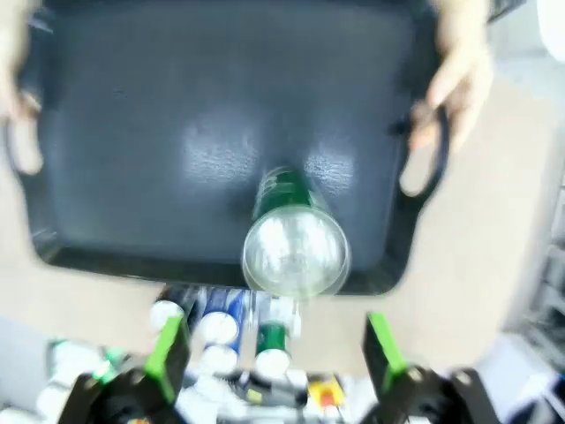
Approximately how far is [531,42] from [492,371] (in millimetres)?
2004

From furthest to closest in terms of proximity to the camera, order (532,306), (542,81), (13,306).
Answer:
1. (532,306)
2. (542,81)
3. (13,306)

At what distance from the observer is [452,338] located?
591mm

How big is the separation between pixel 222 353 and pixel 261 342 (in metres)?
0.06

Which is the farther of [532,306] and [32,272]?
[532,306]

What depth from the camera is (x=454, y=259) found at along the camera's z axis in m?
0.53

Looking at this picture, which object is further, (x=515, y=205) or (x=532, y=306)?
(x=532, y=306)

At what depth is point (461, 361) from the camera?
0.61 meters

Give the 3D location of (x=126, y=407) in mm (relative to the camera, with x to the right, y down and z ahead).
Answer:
(-50, 60, 82)

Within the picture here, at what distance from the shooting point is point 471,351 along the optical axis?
60.8 centimetres

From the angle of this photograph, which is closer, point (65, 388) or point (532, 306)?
point (65, 388)

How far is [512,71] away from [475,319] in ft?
4.65

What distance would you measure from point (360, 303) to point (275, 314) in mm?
164

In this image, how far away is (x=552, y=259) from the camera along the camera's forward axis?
1537 millimetres

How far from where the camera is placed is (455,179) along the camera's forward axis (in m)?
0.49

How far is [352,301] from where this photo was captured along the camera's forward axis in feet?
1.81

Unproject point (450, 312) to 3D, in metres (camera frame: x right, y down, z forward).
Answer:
(0.336, 0.185, 0.569)

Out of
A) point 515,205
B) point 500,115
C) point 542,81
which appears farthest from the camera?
point 542,81

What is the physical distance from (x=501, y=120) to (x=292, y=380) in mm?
776

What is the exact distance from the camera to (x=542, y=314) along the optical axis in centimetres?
153.8

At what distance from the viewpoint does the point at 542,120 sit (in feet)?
1.49

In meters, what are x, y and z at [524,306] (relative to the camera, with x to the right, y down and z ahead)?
(1.598, 0.567, 1.651)

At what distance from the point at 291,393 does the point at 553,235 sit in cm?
186.7
